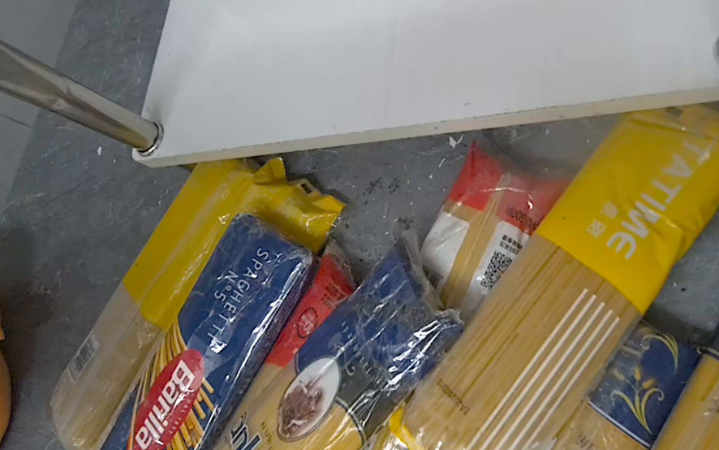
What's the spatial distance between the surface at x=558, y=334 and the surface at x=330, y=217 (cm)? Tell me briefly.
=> Looks like 21cm.
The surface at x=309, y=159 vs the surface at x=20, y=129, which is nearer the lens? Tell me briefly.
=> The surface at x=309, y=159, it seems.
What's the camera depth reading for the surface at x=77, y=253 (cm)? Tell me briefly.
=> About 64cm from the camera.
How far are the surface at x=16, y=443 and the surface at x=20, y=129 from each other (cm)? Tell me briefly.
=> They're about 41cm apart.
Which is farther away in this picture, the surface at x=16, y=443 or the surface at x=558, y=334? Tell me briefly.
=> Probably the surface at x=16, y=443.
